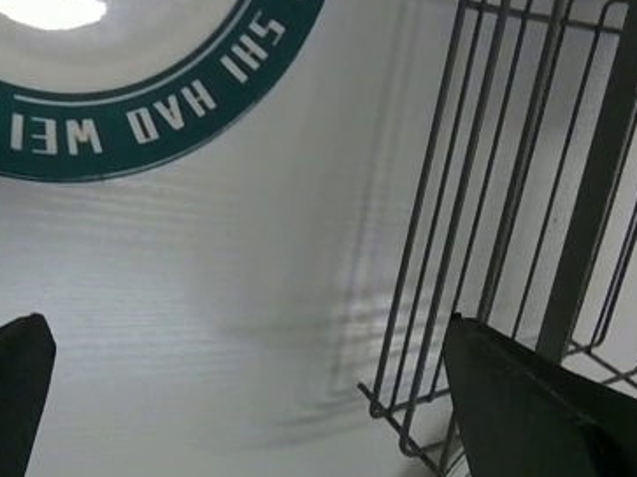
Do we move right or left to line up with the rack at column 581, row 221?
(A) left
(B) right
B
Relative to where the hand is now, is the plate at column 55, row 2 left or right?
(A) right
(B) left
B
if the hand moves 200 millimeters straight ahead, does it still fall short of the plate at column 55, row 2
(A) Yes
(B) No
B
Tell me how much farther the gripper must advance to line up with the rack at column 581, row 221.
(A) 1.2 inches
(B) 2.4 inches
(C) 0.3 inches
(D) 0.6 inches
B
